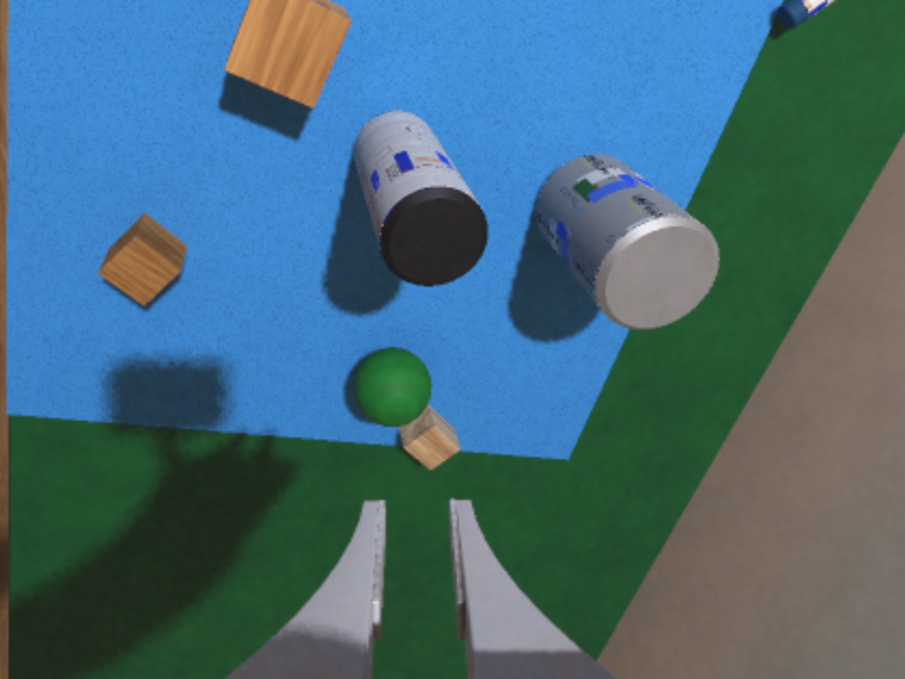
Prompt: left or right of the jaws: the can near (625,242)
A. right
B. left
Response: A

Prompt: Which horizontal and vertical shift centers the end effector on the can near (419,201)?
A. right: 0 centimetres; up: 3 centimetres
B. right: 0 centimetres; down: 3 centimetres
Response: A

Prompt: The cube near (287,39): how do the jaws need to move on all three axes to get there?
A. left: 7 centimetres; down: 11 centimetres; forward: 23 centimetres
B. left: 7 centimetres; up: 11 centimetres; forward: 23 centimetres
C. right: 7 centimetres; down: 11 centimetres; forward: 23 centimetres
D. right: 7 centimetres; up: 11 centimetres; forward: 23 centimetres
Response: B

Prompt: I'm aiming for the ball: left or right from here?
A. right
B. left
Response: B

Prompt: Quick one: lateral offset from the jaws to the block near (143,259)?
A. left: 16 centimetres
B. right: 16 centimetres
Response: A

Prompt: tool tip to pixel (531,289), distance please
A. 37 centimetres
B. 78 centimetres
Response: A

